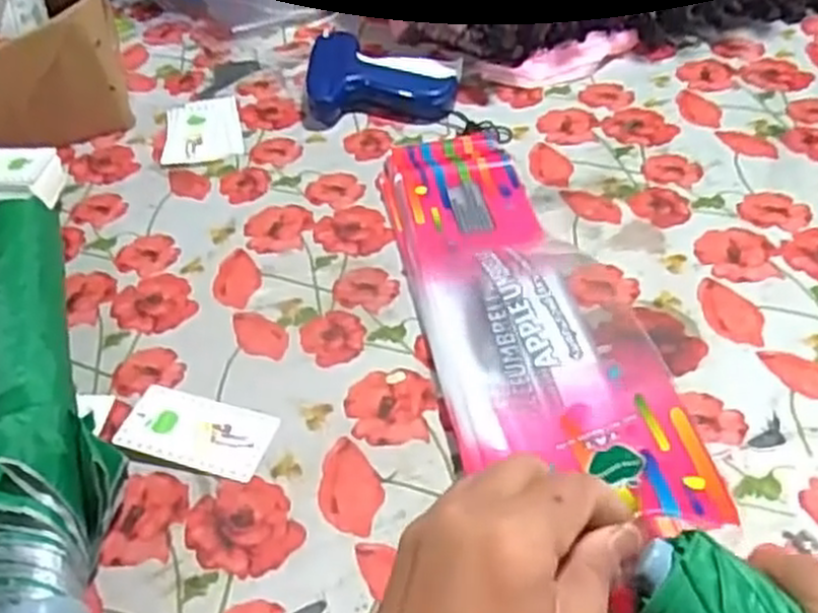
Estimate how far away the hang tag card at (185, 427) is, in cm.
41.4
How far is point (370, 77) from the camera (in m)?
0.62
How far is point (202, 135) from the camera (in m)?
0.63
